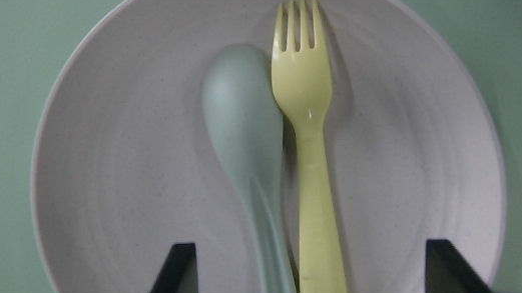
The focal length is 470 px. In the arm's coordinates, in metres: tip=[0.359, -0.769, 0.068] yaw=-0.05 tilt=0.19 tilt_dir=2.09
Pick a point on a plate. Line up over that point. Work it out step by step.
Plate: at (130, 183)
Spot straight below the gripper: (313, 227)
Gap right in the image ≈ -0.086 m
Gap up in the image ≈ 0.020 m
Image right, in the arm's axes = (cos(yaw), sin(yaw)) = (cos(-0.05), sin(-0.05)) = (0.999, -0.050)
Image up, in the arm's axes = (-sin(yaw), cos(yaw)) = (0.050, 0.999)
Move = gap right * image right + gap up * image up = -0.086 * (0.999, -0.050) + 0.020 * (0.050, 0.999) = (-0.085, 0.024) m
Target = tip + move = (0.359, -0.769) + (-0.085, 0.024) = (0.274, -0.745) m
Length of the move = sqrt((-0.085)^2 + 0.024^2) = 0.088 m
Lined up before the move (within 0.02 m)? 0.088 >= 0.02, so no
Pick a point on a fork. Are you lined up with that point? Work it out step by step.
Fork: at (300, 70)
Spot straight below the gripper: (313, 227)
Gap right in the image ≈ -0.003 m
Gap up in the image ≈ 0.069 m
Image right, in the arm's axes = (cos(yaw), sin(yaw)) = (cos(-0.05), sin(-0.05)) = (0.999, -0.050)
Image up, in the arm's axes = (-sin(yaw), cos(yaw)) = (0.050, 0.999)
Move = gap right * image right + gap up * image up = -0.003 * (0.999, -0.050) + 0.069 * (0.050, 0.999) = (0.000, 0.069) m
Target = tip + move = (0.359, -0.769) + (0.000, 0.069) = (0.359, -0.700) m
Length of the move = sqrt(0.000^2 + 0.069^2) = 0.069 m
Lined up (within 0.02 m)? 0.069 >= 0.02, so no
